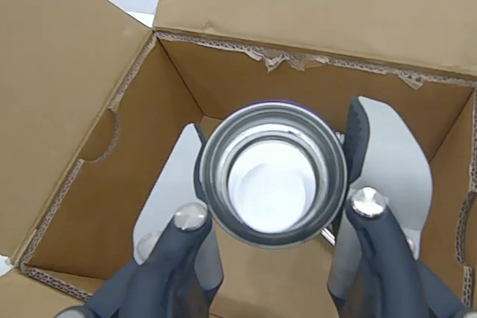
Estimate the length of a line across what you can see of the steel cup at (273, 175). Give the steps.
True size ≈ 4.0 cm
Edge pixels: (241, 109), (306, 240)
Apparent size = √((306 - 241)² + (240 - 109)²) = 146 px
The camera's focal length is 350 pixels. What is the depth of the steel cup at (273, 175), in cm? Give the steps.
Depth = focal length · true size / apparent size = 350 · 4.0 / 146 = 9.6 cm
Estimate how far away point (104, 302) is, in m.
0.077
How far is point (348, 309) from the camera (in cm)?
8.8
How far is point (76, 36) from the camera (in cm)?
29.1
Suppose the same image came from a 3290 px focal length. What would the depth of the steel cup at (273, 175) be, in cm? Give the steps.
Depth = focal length · true size / apparent size = 3290 · 4.0 / 146 = 90.1 cm
